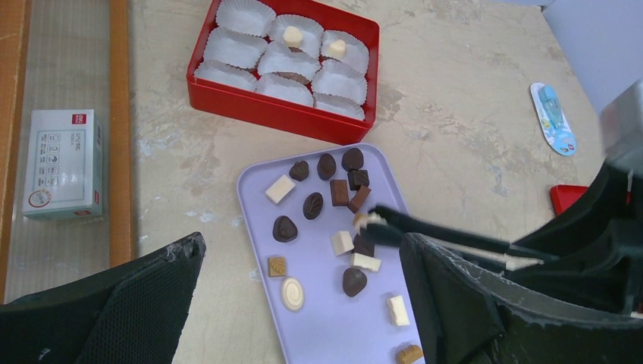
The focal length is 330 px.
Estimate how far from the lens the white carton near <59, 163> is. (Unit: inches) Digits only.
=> 12.5
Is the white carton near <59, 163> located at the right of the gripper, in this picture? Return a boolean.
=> false
